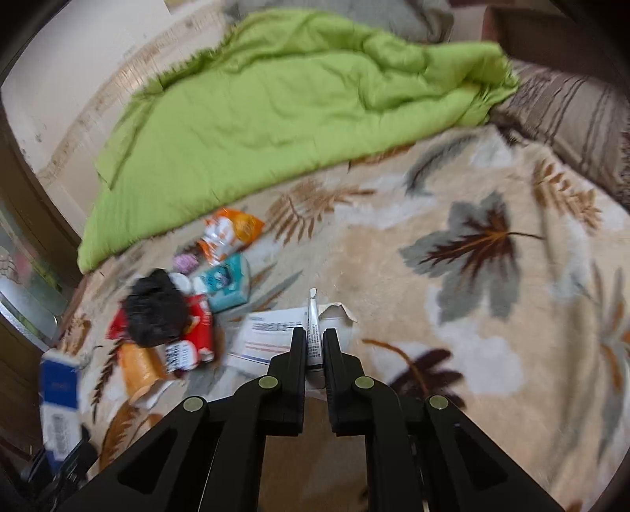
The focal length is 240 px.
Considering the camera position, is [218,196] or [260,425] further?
[218,196]

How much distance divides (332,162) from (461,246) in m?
0.253

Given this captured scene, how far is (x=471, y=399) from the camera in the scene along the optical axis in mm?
107

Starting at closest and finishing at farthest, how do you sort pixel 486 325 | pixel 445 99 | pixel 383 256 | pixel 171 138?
pixel 486 325
pixel 383 256
pixel 445 99
pixel 171 138

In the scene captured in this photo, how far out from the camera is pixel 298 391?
0.265 ft

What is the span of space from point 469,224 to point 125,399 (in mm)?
431

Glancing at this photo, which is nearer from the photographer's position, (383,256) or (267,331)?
(267,331)

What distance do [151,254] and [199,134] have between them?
0.274 metres

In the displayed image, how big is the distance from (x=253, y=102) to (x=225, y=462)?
0.553 metres

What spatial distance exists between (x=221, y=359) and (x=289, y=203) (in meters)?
0.232

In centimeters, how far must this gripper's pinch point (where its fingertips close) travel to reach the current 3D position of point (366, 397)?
5.9

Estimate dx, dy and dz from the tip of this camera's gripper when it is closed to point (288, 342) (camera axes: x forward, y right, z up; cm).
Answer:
(2.2, -1.5, -0.8)

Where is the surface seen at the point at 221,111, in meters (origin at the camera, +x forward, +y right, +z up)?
(0.416, -0.195, 0.352)

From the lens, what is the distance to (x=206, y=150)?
0.426 meters

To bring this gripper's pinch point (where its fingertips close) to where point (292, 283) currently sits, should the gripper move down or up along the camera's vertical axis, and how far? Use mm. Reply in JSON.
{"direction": "up", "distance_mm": 26}

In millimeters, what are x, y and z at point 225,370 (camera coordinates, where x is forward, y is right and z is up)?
(191, -75, -85)

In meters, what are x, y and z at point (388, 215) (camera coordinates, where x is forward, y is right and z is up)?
(0.247, 0.084, 0.061)

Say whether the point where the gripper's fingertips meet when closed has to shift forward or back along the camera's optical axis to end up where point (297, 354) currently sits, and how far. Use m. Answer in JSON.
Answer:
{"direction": "back", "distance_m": 0.028}

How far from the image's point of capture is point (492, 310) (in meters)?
0.138

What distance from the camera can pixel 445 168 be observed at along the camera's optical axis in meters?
0.271

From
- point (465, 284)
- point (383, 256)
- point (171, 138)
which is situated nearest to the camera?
point (465, 284)

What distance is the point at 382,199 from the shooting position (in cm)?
27.0

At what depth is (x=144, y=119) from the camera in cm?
42.4

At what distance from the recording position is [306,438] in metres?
0.129

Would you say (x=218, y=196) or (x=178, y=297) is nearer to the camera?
(x=178, y=297)

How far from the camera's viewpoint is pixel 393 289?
0.185 meters

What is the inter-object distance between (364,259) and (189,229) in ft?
1.179
